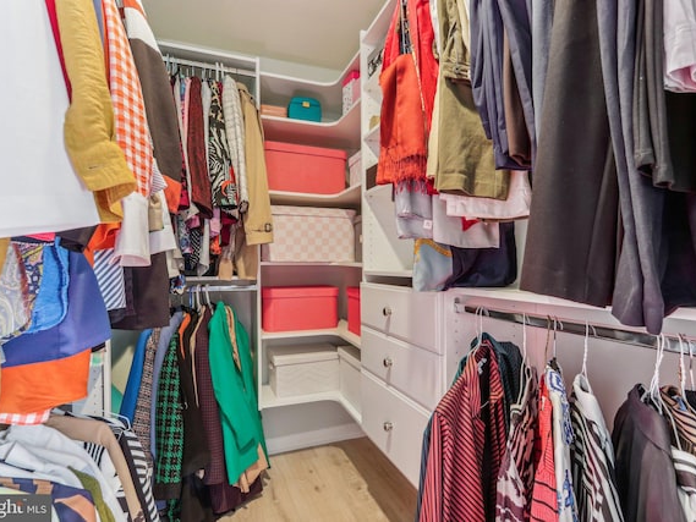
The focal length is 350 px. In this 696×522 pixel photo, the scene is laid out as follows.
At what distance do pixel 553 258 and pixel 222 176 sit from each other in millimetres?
1384

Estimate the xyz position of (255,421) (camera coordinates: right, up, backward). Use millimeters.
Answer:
(-430, -745, -1664)

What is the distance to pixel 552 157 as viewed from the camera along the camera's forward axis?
50 cm

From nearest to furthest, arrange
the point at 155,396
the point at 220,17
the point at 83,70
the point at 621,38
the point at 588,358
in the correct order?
the point at 621,38, the point at 83,70, the point at 588,358, the point at 155,396, the point at 220,17

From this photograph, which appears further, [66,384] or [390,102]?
[390,102]

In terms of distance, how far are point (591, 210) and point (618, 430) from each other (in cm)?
39

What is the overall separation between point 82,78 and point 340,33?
1.67 m

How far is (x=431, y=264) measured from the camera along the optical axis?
100 centimetres

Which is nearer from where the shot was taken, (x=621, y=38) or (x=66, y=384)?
(x=621, y=38)

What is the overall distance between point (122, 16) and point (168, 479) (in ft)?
5.03

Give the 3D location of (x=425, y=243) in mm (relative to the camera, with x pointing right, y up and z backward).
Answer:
(224, 50, -1019)

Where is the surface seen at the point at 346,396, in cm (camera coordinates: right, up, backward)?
(0, -70, -183)

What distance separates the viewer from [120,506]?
2.73 ft

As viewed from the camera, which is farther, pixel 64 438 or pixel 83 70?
pixel 64 438

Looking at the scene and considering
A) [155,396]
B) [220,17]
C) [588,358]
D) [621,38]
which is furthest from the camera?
[220,17]

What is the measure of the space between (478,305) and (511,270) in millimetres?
175

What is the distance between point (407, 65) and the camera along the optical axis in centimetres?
95

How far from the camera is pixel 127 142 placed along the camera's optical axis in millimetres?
639

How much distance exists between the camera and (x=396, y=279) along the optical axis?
4.81 feet

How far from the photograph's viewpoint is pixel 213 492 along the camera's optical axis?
1.53 metres

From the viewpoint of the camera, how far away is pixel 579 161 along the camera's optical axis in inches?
19.5

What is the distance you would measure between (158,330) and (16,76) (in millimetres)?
1255

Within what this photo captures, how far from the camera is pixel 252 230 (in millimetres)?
1618
